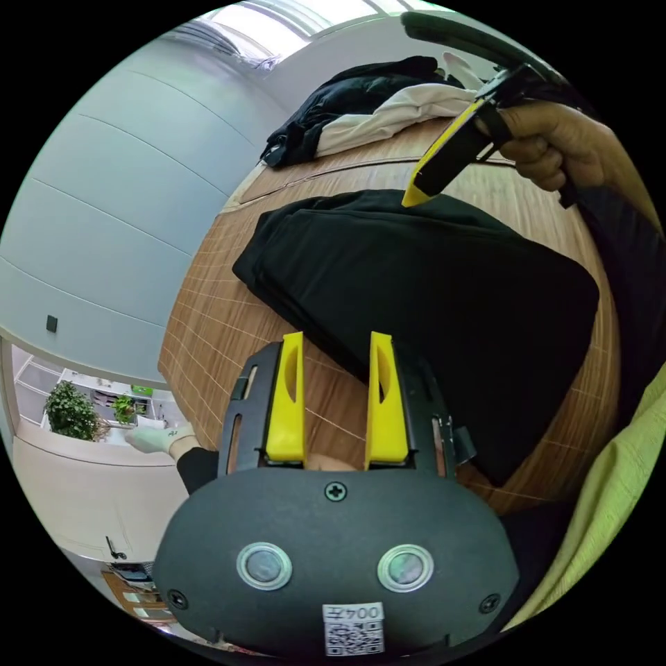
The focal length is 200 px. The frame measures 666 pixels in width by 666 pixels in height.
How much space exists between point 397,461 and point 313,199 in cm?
39.8

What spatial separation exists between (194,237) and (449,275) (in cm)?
165.2

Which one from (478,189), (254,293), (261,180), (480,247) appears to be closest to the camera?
(480,247)

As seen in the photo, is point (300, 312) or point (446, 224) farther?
point (300, 312)

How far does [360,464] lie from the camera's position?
21.4 centimetres

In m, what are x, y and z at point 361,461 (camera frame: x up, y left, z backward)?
(-0.151, -0.031, -0.215)

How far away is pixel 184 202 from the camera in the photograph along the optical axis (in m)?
0.946

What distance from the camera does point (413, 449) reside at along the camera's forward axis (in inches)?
2.49

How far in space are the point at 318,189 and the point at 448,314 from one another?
0.439 metres

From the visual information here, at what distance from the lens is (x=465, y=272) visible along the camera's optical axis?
160 millimetres

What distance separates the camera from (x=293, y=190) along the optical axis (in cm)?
46.0

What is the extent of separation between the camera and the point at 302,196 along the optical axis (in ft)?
1.387

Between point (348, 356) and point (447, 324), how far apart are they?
0.109 m

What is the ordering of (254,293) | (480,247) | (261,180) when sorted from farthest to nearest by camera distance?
1. (261,180)
2. (254,293)
3. (480,247)

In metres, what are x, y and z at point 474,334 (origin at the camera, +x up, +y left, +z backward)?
(0.005, -0.124, -0.149)

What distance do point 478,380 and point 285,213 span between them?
42.4 centimetres

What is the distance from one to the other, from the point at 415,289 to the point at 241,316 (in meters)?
0.370

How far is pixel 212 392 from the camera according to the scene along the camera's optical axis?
405 mm

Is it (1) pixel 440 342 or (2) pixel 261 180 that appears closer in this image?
(1) pixel 440 342

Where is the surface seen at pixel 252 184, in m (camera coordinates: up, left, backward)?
(0.715, 0.385, -0.685)

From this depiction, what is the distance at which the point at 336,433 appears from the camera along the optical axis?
239 mm

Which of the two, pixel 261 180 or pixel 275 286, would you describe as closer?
pixel 275 286

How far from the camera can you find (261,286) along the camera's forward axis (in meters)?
0.340
